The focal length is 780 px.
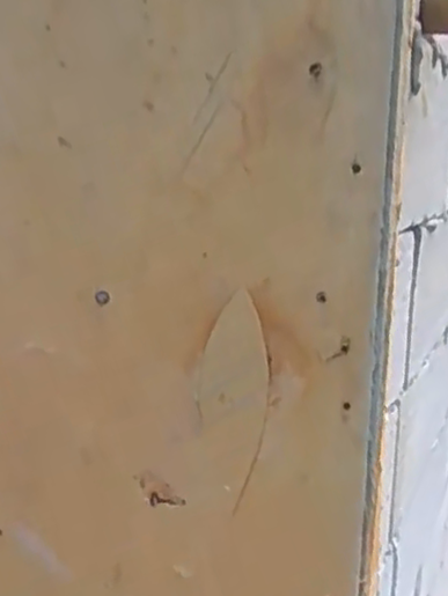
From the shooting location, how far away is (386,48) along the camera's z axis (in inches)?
16.33

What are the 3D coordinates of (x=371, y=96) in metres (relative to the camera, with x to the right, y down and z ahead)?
(0.076, -0.101, 0.420)

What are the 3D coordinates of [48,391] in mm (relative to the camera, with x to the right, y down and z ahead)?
(-112, 62, 516)

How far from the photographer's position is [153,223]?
1.552 ft

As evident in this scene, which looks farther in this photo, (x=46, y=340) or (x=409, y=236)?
(x=409, y=236)

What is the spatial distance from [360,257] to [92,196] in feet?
0.53

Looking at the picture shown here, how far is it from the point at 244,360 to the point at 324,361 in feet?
0.16

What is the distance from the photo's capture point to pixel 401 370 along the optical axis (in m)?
0.91

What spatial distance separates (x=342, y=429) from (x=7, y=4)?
11.99 inches

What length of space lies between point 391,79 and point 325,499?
0.24 m

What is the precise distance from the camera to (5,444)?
1.733 ft

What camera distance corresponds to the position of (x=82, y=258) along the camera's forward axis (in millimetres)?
489

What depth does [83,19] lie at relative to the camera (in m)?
0.48

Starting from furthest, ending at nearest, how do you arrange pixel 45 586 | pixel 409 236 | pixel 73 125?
pixel 409 236
pixel 45 586
pixel 73 125

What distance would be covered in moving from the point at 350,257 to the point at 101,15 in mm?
190

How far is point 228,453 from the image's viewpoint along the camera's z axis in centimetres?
47.8

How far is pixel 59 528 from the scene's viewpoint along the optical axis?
0.52 metres

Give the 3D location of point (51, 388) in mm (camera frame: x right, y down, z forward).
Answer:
(-110, 59, 515)

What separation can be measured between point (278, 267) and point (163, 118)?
103mm

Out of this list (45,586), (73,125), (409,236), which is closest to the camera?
(73,125)

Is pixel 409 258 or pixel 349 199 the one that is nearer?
pixel 349 199

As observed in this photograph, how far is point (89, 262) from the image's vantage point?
0.49m

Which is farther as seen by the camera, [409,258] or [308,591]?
[409,258]
